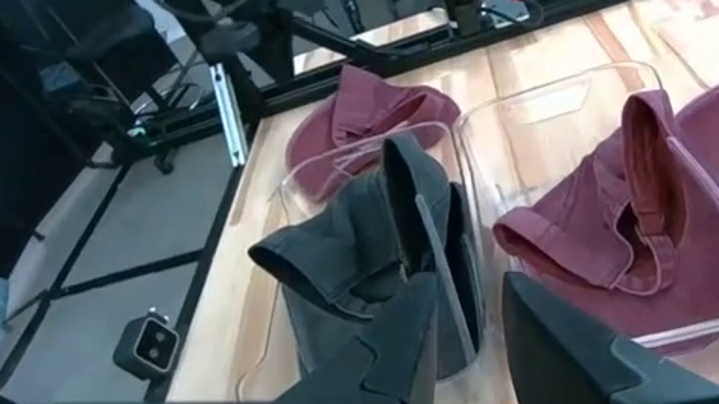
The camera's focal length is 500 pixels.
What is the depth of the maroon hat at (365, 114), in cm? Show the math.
Actual size ≈ 18.9 cm
Edges: (285, 161), (413, 87)
Size in the image = √((413 − 285)² + (161 − 87)²) = 148 px
Distance from the camera = focal length × actual size ÷ size in the image = 500 × 18.9 ÷ 148 = 63.9 cm
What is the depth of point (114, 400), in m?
1.647
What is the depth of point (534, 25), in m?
0.703
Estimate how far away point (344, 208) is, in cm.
43.0
